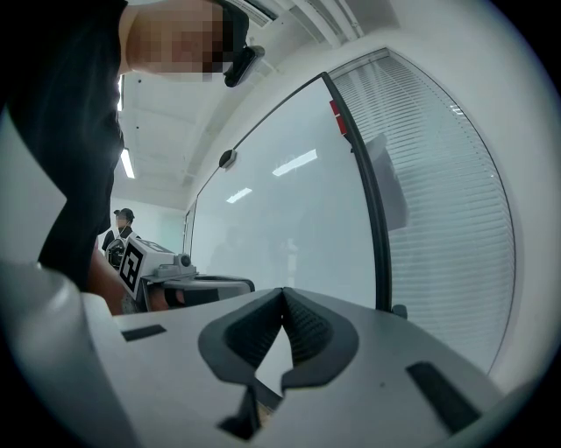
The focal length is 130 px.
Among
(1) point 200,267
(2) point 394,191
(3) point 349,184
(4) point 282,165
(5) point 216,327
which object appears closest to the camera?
(5) point 216,327

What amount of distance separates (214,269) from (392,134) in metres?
0.727

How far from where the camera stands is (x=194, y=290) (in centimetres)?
11.8

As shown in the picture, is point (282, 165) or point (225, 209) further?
point (225, 209)

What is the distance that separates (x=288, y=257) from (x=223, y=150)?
2142 millimetres

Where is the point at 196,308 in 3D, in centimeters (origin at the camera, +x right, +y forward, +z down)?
(-4.9, 6.1, 4.9)

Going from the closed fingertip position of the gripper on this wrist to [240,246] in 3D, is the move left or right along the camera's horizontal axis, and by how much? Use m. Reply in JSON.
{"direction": "left", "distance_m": 0.122}

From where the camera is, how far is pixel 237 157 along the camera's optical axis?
1.800ft

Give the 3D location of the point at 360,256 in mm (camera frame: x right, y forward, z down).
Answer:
(116, 174, 49)

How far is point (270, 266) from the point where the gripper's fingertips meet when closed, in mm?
200

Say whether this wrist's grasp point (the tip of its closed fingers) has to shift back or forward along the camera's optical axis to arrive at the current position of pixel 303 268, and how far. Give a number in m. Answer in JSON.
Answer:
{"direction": "forward", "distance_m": 0.132}

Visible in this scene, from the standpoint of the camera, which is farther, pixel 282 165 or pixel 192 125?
pixel 192 125

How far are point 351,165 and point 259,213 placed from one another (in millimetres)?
254

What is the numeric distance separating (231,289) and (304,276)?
0.472 ft

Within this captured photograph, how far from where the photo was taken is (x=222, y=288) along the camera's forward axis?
0.422 ft

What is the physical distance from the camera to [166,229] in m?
3.494

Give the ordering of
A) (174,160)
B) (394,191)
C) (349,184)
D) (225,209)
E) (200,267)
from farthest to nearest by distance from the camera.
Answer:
(174,160)
(200,267)
(225,209)
(349,184)
(394,191)

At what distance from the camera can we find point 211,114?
1.899m

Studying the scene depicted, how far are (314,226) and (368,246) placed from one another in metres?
0.099

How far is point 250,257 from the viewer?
36.0 cm

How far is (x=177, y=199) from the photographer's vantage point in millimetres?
3880

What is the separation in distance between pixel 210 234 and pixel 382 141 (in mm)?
740

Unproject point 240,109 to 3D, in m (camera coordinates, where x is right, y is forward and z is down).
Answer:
(-0.642, 1.662, -1.797)

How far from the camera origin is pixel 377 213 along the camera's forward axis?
0.163m

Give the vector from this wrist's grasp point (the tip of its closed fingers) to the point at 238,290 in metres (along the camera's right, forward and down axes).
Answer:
(-0.040, 0.028, 0.022)

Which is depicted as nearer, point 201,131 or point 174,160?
point 201,131

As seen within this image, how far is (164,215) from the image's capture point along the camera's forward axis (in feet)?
11.611
